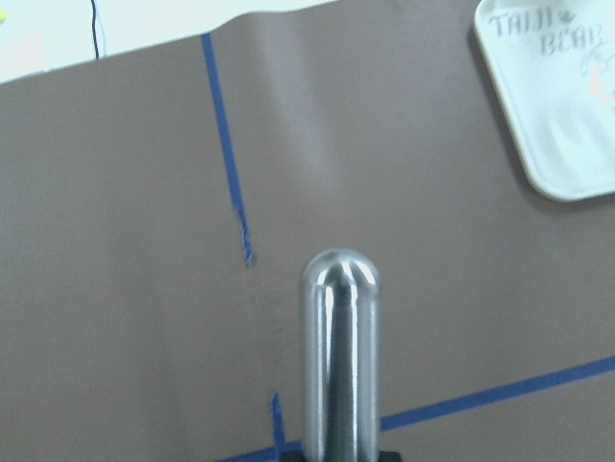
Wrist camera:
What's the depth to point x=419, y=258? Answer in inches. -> Looking through the camera, point x=419, y=258 is about 17 in away.
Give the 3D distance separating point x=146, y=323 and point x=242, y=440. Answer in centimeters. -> The 3D distance between point x=146, y=323 and point x=242, y=440 comes to 13 cm.
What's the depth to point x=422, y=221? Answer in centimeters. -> From where the picture was taken, point x=422, y=221 is about 45 cm away.
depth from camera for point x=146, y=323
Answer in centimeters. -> Point x=146, y=323 sits 42 cm from the camera.
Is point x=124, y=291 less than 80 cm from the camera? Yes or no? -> Yes.
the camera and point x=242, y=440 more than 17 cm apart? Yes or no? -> Yes.
